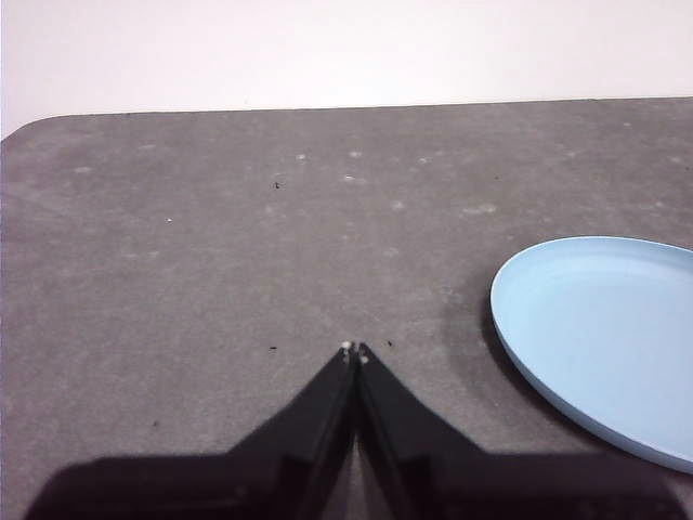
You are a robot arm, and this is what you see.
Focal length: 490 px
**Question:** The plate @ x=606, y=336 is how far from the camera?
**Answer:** 306 millimetres

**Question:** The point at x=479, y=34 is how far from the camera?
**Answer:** 696 millimetres

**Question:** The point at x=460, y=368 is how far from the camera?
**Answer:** 288 millimetres

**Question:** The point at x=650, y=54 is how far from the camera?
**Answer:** 745 millimetres

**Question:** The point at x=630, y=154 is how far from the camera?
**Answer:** 580 millimetres

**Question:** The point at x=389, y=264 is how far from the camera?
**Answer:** 378 millimetres

